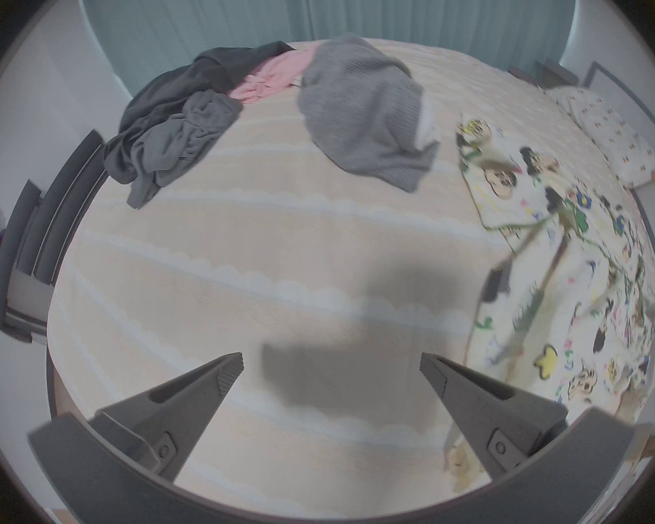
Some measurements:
**Which one is closer to the lens, the point at (259,106) or the point at (422,398), in this image? Tell me briefly.**
The point at (422,398), it seems.

**From where this photo was taken, how far away is the point at (481,242)? Tell me briefly.**
Its depth is about 12.8 cm.

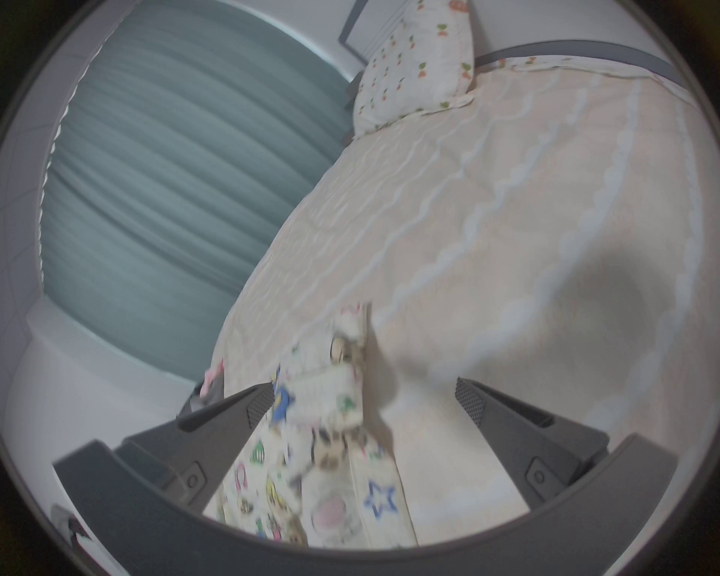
**Which one is closer to the lens, the point at (360,283) or the point at (346,172), in this image? Tell me briefly.**
The point at (360,283), it seems.

**From where this photo was taken, how far away is the point at (272,239)? Tell me briefly.**
Its depth is about 132.4 cm.

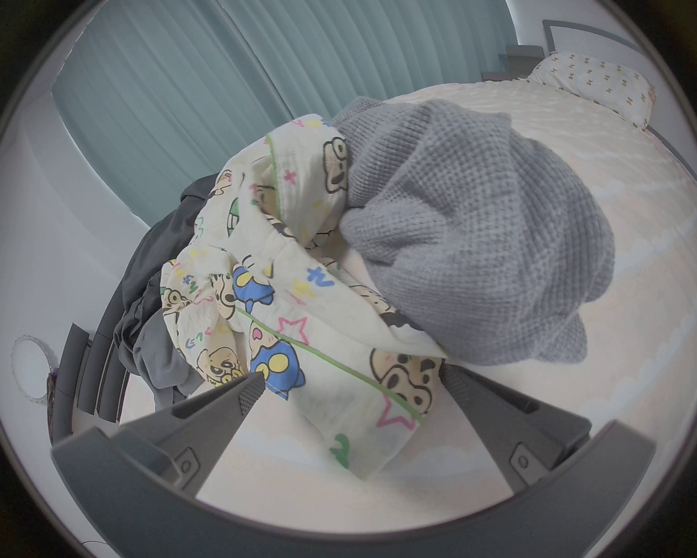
**Which one is closer to the lens, the point at (453,388) or the point at (217,339), in this image? Tell me briefly.**
The point at (453,388), it seems.

**From where this photo was taken, how far away is the point at (390,344)? Tell me briefly.**
Its depth is about 8.3 cm.

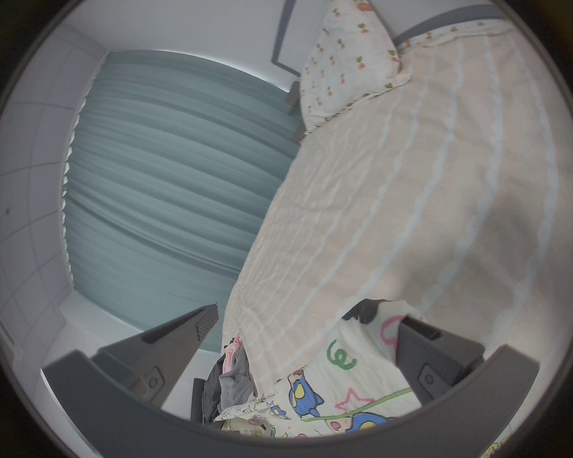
**Which one is closer to the lens, the point at (260,329) or the point at (174,158), in this image? Tell me briefly.**
The point at (260,329), it seems.

**From where this photo was taken, how far away is the point at (304,284)? Tell me briefly.**
Its depth is about 34.1 cm.

